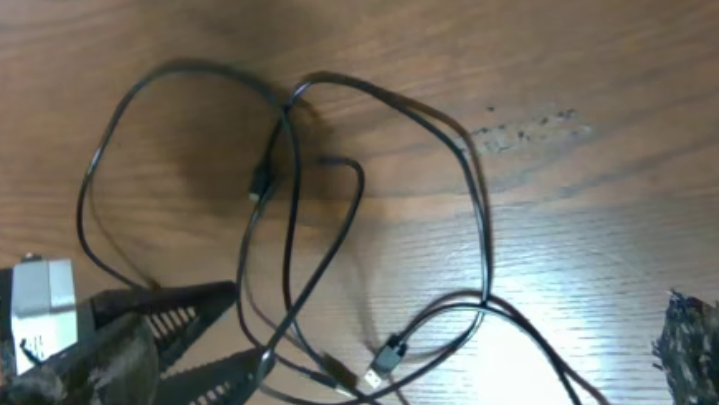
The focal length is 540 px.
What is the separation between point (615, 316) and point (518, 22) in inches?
7.04

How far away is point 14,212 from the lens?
564mm

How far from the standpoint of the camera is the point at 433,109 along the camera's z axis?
32.8 centimetres

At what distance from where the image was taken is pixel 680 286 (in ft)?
0.940

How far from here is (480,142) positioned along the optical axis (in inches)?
12.56

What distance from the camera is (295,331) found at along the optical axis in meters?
0.425

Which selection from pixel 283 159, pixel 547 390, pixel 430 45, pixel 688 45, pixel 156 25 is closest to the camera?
pixel 688 45

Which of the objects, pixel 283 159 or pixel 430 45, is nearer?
pixel 430 45

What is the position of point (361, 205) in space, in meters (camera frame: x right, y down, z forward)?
(0.002, 0.002, 0.369)

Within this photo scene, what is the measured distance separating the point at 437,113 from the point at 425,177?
0.138ft

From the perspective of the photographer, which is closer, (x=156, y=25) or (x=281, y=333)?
(x=281, y=333)

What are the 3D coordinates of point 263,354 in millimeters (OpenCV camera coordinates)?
(-52, 83, 307)

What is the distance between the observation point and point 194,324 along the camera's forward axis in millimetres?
353

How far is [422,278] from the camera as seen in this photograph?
14.21 inches

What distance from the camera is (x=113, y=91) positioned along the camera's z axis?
0.455 meters

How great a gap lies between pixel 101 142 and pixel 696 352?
1.595 feet

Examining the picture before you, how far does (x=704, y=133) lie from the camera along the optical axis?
0.262 metres

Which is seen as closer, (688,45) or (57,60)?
(688,45)

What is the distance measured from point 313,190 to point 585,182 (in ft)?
0.602

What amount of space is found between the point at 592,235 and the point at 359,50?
0.182 meters

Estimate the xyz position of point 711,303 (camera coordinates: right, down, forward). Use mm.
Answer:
(190, 55, 281)

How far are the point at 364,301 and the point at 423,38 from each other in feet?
0.611

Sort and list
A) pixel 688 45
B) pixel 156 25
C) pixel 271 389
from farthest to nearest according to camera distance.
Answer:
pixel 271 389 > pixel 156 25 > pixel 688 45
